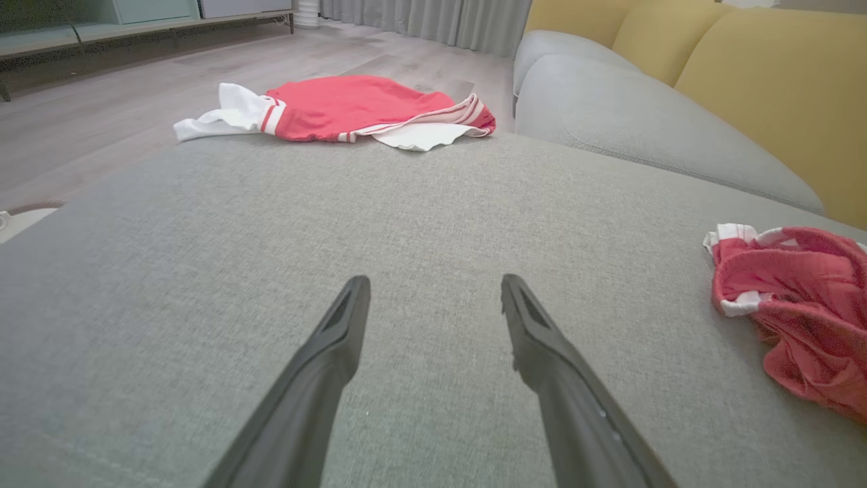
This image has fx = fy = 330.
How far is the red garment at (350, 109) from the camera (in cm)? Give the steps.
True size ≈ 23.6 cm
Opposite edges: (268, 109), (487, 109)
Size in the image = 487 - 268 = 219 px
Distance from the camera = focal length * true size / size in the image = 330 * 23.6 / 219 = 35.6 cm
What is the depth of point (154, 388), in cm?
15.2
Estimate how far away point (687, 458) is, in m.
0.156
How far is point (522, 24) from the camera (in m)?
3.117
